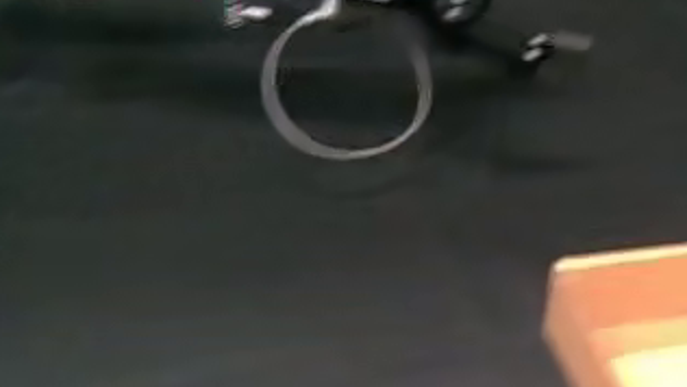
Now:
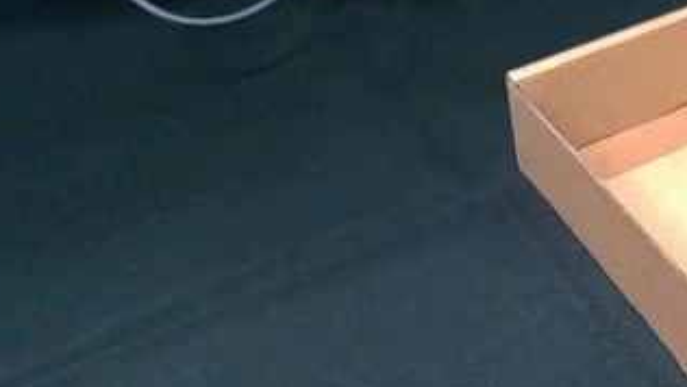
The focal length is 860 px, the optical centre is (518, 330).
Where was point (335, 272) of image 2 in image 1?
[388, 377]
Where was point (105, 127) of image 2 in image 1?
[223, 208]
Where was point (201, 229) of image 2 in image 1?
[287, 314]
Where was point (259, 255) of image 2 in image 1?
[330, 347]
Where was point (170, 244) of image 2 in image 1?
[260, 320]
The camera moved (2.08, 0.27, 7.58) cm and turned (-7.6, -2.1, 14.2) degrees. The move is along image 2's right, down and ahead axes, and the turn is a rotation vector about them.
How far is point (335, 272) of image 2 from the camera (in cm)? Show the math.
Match in image 1: (388, 377)
Lens distortion: small
Without the rotation = (388, 377) rotated by (7.6, 2.1, -14.2) degrees = (421, 290)
Parallax in x = 421 - 335 = 86 px
Pixels from centre = 421 - 518 = -97 px
Depth = (focal length · move right - pixels from centre · move ahead) / parallax = (860 · 2.08 - (-97) · 7.58) / 86 = (1788.8 - (-735.26)) / 86 = 2524.06 / 86 = 29.3 cm
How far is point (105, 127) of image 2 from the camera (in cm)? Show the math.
Match in image 1: (223, 208)
Lens distortion: small
Without the rotation = (223, 208) rotated by (7.6, 2.1, -14.2) degrees = (216, 166)
Parallax in x = 216 - 105 = 111 px
Pixels from centre = 216 - 518 = -302 px
Depth = (focal length · move right - pixels from centre · move ahead) / parallax = (860 · 2.08 - (-302) · 7.58) / 111 = (1788.8 - (-2289.16)) / 111 = 4077.96 / 111 = 36.7 cm
